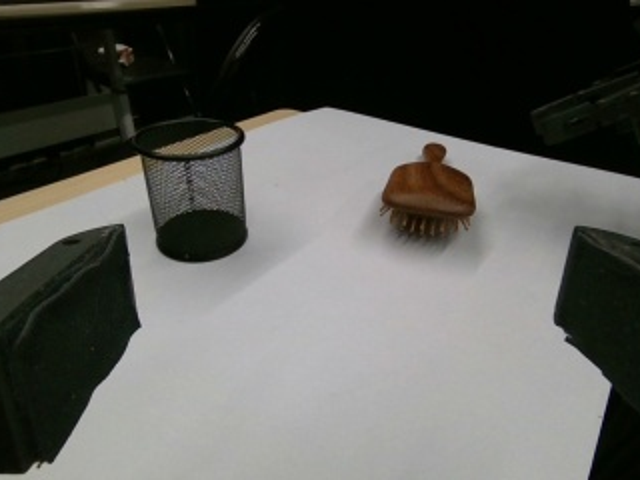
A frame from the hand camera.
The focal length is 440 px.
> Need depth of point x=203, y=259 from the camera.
37.4 centimeters from the camera.
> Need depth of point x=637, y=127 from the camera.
34.9 centimeters from the camera.
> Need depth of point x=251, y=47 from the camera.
87.0 centimeters from the camera.
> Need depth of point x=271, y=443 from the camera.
23.9 centimeters from the camera.
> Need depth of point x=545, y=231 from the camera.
43.5 centimeters from the camera.
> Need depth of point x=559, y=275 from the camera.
37.3 centimeters from the camera.
